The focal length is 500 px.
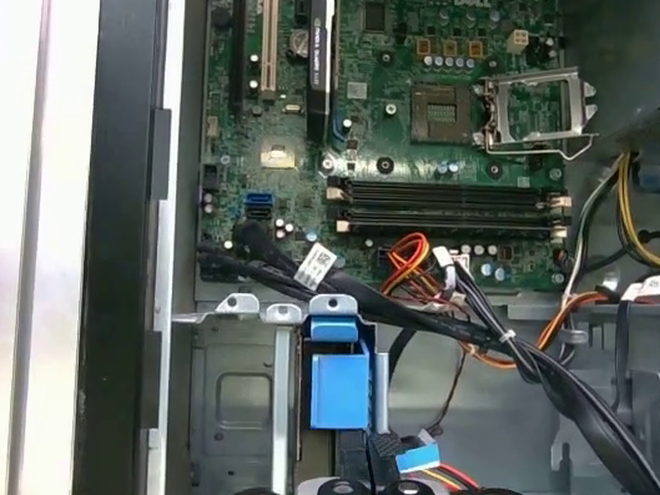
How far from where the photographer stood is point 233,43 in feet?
1.076

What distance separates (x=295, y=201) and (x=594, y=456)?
0.234m

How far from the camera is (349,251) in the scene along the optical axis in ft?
1.056

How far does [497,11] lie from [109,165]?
11.45 inches

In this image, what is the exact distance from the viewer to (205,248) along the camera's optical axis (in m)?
0.288

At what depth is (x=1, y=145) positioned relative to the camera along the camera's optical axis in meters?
0.335

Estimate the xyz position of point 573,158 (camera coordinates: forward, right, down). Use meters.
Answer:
(0.347, 0.171, -0.062)

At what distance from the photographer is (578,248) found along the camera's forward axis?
0.327 metres

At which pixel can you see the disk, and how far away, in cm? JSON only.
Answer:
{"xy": [338, 389], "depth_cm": 17.6}

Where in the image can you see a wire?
(416, 459)

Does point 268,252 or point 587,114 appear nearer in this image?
point 268,252

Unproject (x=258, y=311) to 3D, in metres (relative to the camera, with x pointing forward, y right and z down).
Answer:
(0.176, -0.025, 0.023)

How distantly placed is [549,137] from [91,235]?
0.917ft

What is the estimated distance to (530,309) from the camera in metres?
0.333

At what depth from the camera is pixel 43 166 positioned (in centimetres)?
33.6

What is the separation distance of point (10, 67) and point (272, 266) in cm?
24.3

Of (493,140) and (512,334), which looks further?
(493,140)

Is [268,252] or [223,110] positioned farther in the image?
[223,110]

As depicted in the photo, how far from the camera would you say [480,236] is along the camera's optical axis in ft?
1.064
